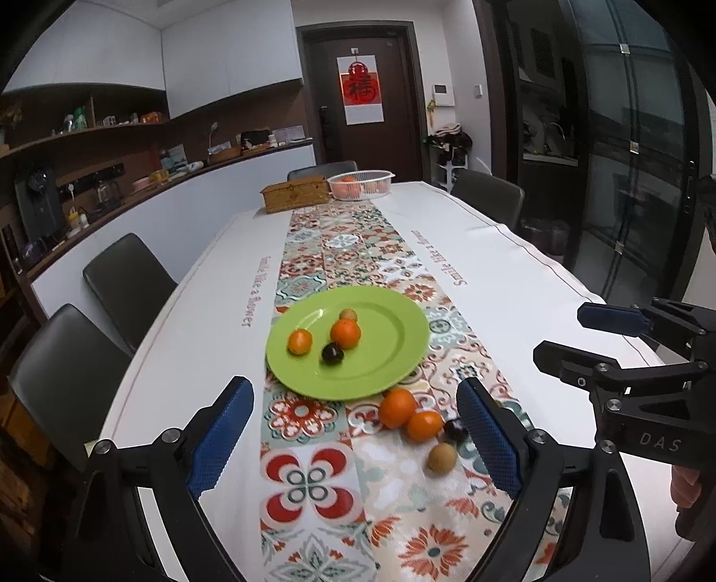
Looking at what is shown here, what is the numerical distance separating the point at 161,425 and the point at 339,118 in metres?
2.43

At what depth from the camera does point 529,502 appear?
0.04 metres

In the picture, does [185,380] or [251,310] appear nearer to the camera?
[185,380]

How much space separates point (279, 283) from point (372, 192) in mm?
607

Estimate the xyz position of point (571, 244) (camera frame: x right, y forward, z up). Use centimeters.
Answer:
(121.9, 116.6, 33.5)

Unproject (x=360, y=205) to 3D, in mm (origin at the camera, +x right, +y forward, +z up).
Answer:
(21, 910, 340)

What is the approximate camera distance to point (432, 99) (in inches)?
69.92

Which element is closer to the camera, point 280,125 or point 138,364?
point 138,364

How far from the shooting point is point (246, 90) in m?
1.35

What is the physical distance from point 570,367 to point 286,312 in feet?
1.24

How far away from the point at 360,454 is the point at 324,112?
96.44 inches

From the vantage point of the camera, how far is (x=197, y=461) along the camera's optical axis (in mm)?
63

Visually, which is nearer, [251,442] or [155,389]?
[251,442]

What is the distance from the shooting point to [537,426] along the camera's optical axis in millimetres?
225

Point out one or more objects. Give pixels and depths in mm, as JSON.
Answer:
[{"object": "wicker box", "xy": [296, 194], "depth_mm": 975}, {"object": "dark plum", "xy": [332, 354], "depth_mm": 328}, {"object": "green plate", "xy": [394, 354], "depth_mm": 336}, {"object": "small tan fruit", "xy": [348, 314], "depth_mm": 382}]

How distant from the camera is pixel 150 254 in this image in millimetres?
933

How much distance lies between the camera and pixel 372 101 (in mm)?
1905

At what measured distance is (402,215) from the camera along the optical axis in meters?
0.78
